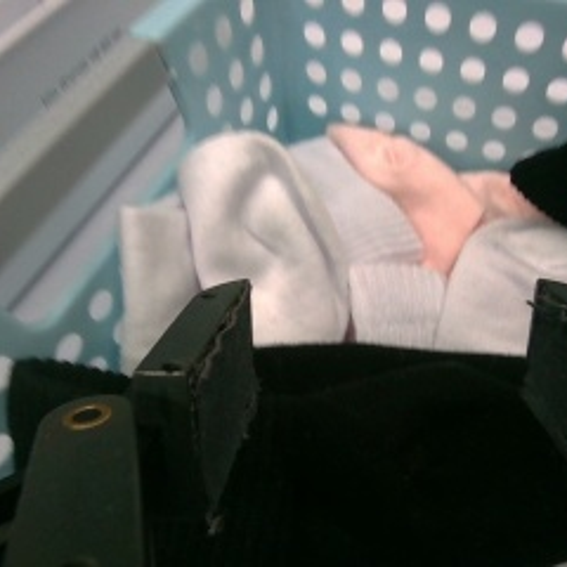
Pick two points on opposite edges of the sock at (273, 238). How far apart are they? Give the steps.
True size ≈ 4.2 cm
Edges: (195, 254), (334, 227)
Apparent size = √((334 - 195)² + (254 - 227)²) = 142 px
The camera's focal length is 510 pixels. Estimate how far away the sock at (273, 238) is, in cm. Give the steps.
Depth = focal length × true size / apparent size = 510 × 4.2 / 142 = 15.1 cm
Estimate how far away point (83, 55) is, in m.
0.176
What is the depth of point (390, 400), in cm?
10.8
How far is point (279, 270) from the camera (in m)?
0.154
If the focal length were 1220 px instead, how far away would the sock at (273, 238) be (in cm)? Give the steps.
Depth = focal length × true size / apparent size = 1220 × 4.2 / 142 = 36.1 cm
